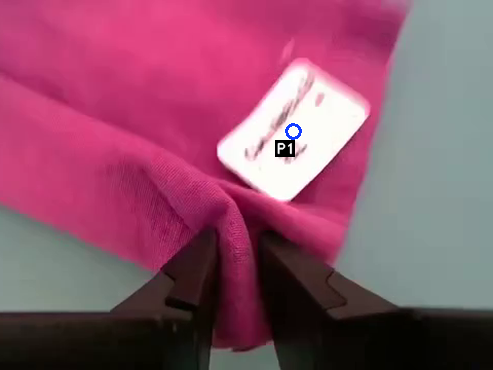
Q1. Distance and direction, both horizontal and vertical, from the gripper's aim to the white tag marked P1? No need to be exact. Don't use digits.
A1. Right by three centimetres and up by three centimetres.

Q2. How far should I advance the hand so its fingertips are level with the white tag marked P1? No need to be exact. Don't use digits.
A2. Five centimetres.

